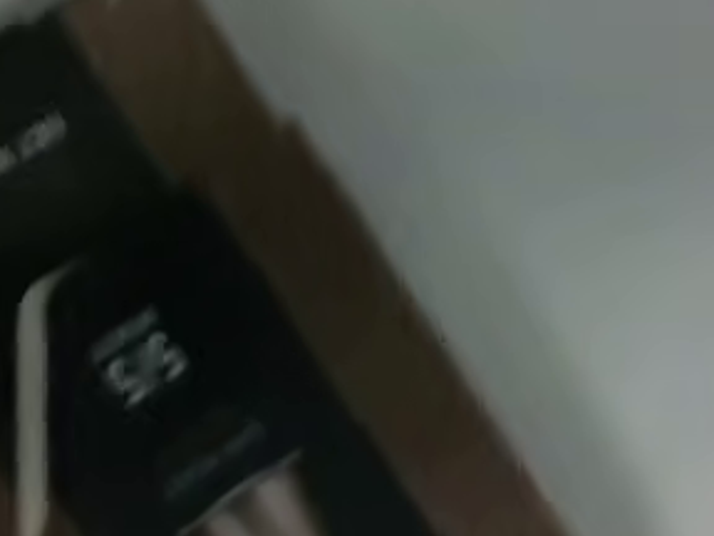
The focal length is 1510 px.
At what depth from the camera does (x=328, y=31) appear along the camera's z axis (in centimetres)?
21.7

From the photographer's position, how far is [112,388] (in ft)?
0.637

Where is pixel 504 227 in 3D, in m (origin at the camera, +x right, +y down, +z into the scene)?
(0.022, -0.006, 0.228)

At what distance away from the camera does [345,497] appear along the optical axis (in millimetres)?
204

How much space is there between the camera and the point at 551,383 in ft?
0.769

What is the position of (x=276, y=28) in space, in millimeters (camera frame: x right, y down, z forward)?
(-11, -34, 215)

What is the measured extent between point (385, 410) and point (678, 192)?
0.209ft

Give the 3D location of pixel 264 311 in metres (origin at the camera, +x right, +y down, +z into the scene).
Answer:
(-0.012, 0.006, 0.197)

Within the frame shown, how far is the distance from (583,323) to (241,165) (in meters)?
0.068

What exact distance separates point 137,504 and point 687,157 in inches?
3.94

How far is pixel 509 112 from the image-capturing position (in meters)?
0.226

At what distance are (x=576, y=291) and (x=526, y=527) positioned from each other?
0.041 metres

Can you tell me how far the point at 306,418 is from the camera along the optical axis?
0.657 ft

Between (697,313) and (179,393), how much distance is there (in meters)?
0.089

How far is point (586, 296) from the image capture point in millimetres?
234

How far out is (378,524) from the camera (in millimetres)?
205

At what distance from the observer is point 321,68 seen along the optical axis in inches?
8.54

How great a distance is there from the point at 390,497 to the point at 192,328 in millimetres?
36
